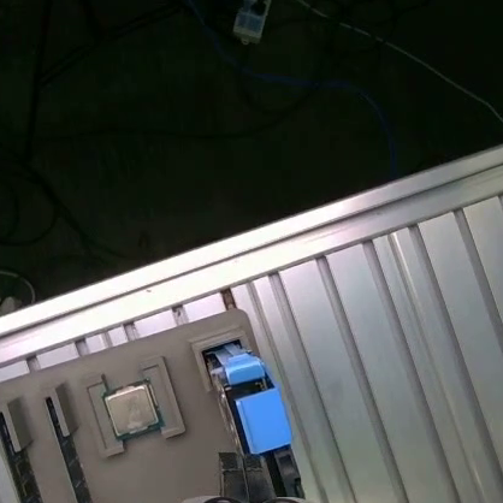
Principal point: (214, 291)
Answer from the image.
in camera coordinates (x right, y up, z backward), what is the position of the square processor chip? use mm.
(-61, -89, -348)
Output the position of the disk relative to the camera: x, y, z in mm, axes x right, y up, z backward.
(21, -55, -213)
